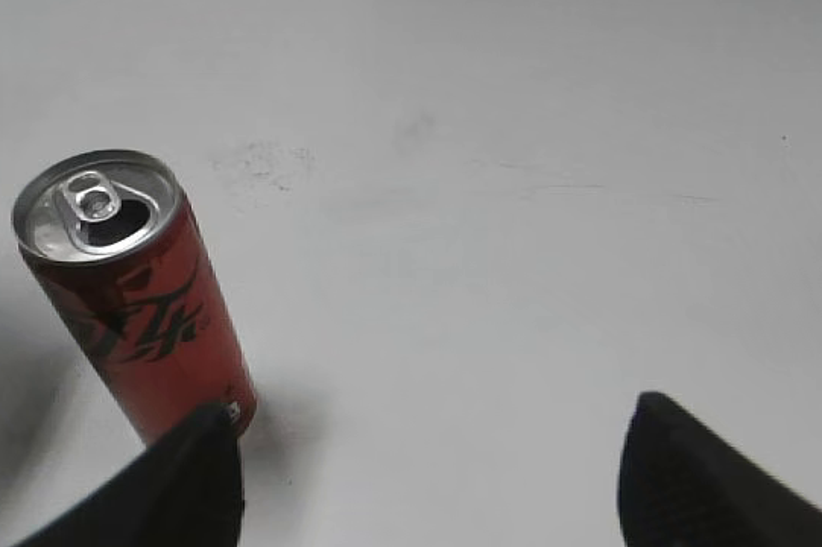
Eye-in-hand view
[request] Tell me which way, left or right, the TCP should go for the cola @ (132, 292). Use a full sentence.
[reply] The cola @ (132, 292) lies to the gripper's left.
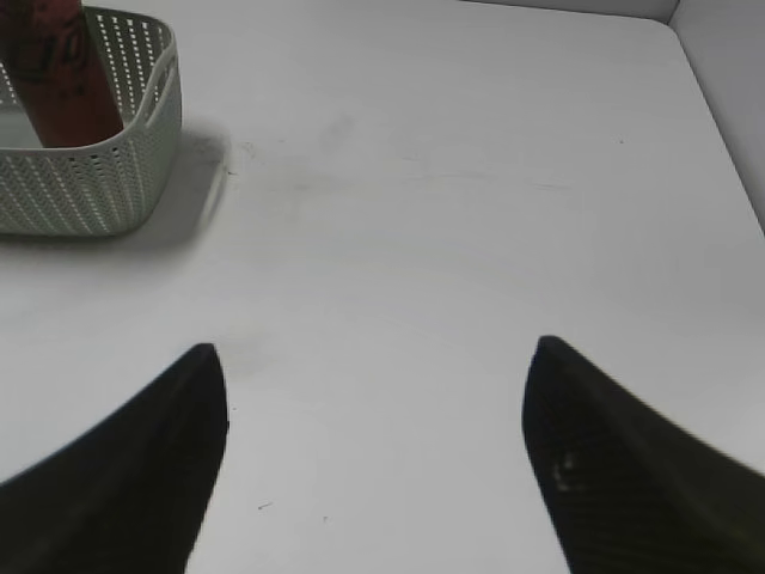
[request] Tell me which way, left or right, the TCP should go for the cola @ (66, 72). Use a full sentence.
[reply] The cola @ (66, 72) lies to the gripper's left.
